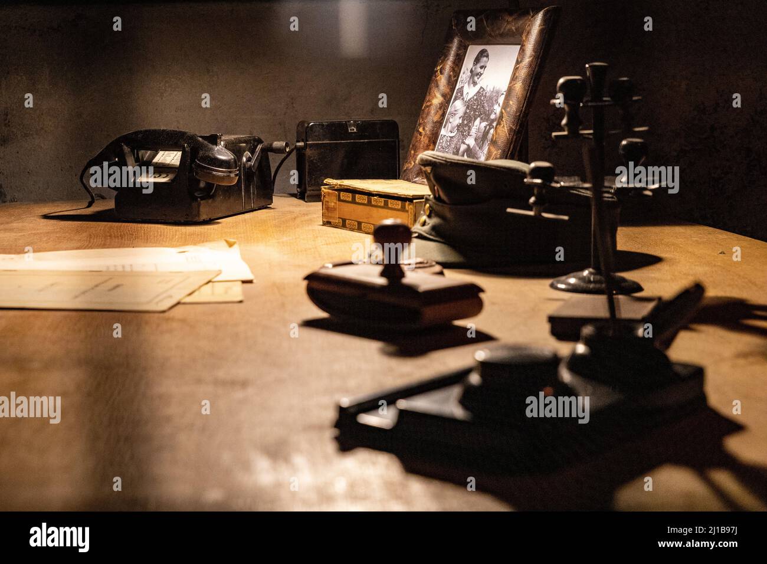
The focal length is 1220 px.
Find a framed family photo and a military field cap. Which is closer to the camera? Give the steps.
Framed family photo: at (482, 87), depth ≈ 182.8 cm
Military field cap: at (493, 220), depth ≈ 145.6 cm
Comparison: 145.6 < 182.8
Closer: military field cap
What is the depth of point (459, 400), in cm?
95.6
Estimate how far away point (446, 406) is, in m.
0.96
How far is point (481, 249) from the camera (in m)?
1.46
